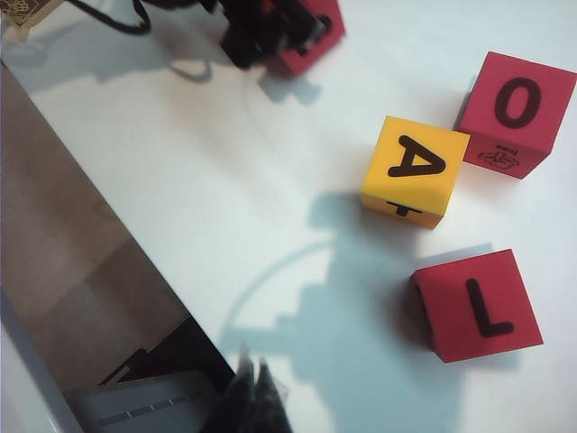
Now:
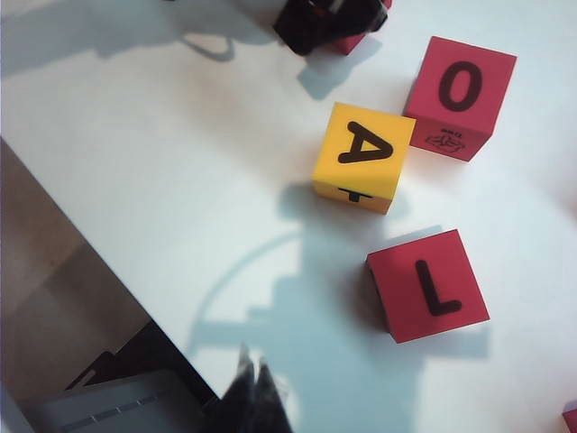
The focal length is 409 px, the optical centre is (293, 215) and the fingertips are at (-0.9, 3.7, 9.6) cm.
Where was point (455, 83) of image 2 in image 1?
[513, 99]
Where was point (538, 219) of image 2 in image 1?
out of view
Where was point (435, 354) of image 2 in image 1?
[480, 374]
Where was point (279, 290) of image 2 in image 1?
[314, 300]
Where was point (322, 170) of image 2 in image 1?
[371, 183]
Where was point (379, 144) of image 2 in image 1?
[431, 159]
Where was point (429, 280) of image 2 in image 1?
[480, 301]
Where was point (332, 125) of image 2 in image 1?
[382, 139]
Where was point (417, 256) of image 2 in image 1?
[468, 275]
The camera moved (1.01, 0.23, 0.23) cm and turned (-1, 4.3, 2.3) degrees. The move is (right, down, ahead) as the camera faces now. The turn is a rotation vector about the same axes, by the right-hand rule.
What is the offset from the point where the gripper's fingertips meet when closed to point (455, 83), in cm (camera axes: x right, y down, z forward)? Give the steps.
In image 1: (513, 99)
Lens distortion: small
Corrected for the turn = (513, 99) rotated by (1, -4.3, -2.3) degrees = (471, 88)
Parallax in x = 471 - 455 = 16 px
Pixels from centre = 471 - 293 = 178 px
Depth = (focal length × move right - pixels from centre × move ahead) / parallax = (409 × 1.01 - 178 × 0.23) / 16 = (413.09 - 40.94) / 16 = 372.15 / 16 = 23.3 cm
Right of the camera = (x - centre x) × depth / focal length = (455 - 293) × 23.3 / 409 = 9.2 cm
Down from the camera = (y - centre y) × depth / focal length = (83 - 215) × 23.3 / 409 = -7.5 cm
From the fingertips = (right, down, depth) - fingertips = (9.2, -7.5, 23.3) - (-0.9, 3.7, 9.6) = (10.1, -11.2, 13.7) cm
Between the fingers? no
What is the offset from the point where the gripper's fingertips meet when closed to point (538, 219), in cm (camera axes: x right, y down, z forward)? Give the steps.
In image 1: out of view, so can't triangulate
Depth ≈ 26.8 cm
Right of the camera ≈ 15.9 cm
Down from the camera ≈ 0.3 cm
From the fingertips = (right, down, depth) - fingertips = (15.9, 0.3, 26.8) - (-0.9, 3.7, 9.6) = (16.8, -3.4, 17.2) cm
Between the fingers? no
